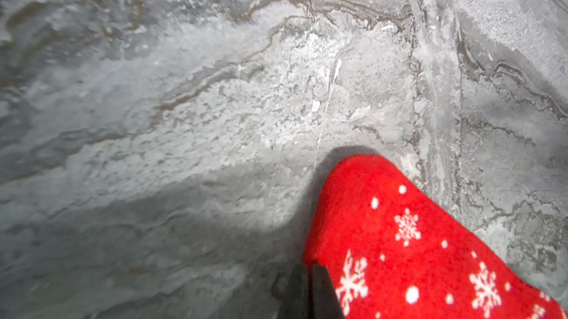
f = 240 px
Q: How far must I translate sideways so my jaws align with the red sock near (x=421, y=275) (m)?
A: Right by 0.051 m.
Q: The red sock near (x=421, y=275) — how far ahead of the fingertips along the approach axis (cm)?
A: 1.3 cm.
